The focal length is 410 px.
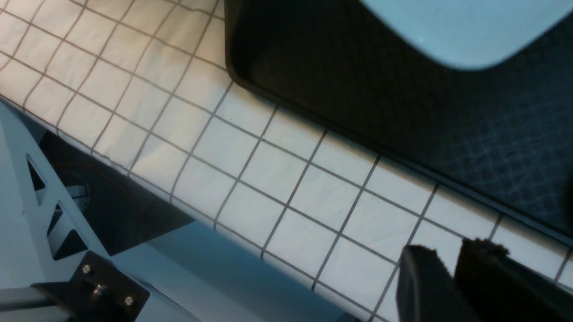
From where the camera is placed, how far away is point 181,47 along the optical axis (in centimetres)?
38.2

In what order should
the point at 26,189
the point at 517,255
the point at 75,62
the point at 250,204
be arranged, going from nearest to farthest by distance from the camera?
the point at 517,255
the point at 250,204
the point at 75,62
the point at 26,189

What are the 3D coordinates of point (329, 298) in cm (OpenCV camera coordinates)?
(2.7, 10.1, 31.5)

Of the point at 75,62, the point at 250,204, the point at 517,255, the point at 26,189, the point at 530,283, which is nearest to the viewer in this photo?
the point at 530,283

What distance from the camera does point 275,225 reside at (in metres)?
0.33

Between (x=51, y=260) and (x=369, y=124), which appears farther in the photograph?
(x=51, y=260)

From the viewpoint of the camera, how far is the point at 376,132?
32.6 cm

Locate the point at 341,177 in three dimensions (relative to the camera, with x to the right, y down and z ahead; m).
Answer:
(0.038, 0.007, 0.329)

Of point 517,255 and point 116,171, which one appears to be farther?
point 116,171

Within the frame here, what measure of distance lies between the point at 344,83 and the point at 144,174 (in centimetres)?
19.4

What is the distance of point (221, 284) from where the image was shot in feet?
2.22

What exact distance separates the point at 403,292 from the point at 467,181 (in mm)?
238

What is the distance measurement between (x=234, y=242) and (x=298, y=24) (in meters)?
0.20

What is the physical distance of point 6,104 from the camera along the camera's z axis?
439 millimetres

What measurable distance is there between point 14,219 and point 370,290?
408 millimetres

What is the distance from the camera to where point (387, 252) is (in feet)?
1.02

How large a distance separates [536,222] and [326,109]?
6.92 inches

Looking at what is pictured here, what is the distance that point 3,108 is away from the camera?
442 mm

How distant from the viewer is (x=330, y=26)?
35.2 centimetres

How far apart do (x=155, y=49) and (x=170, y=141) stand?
9.4cm

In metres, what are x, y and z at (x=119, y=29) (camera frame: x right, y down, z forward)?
(-0.172, -0.137, 0.401)

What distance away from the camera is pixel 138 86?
0.38 metres

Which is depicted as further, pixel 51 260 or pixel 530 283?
pixel 51 260
